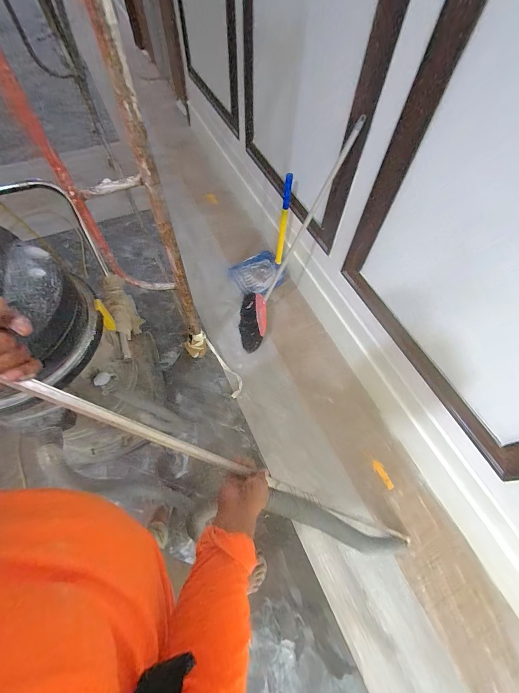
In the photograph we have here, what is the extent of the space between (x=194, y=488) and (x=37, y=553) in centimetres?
109.9

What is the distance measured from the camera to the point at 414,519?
1.235 metres

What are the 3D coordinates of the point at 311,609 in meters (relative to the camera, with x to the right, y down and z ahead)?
(0.187, 0.947, 1.072)

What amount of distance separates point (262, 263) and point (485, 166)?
4.081 feet

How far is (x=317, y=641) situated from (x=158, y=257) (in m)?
1.968

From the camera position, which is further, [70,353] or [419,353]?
[419,353]

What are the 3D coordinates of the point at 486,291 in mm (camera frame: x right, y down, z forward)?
(735, -179, 965)

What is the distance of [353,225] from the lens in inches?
50.44

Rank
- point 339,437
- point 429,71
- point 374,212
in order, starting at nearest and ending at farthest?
point 429,71 < point 374,212 < point 339,437

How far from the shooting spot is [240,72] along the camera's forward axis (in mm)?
1541

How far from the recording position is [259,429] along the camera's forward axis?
1.394 m

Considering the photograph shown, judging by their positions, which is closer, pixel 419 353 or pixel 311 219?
pixel 419 353

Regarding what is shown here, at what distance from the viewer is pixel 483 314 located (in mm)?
983

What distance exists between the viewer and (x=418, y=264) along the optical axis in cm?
105.9

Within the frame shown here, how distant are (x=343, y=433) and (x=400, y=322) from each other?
0.576 m

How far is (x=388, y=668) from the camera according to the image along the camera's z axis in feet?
3.301

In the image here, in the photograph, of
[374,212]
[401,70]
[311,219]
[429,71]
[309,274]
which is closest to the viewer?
[429,71]

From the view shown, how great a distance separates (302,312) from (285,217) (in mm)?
518

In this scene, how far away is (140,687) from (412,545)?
132.9 cm

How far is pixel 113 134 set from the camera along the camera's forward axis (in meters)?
1.693

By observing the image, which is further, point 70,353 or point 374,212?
point 374,212

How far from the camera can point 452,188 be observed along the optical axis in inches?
33.96

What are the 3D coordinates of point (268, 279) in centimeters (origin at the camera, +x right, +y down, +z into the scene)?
(5.7, -41.7, 184.6)
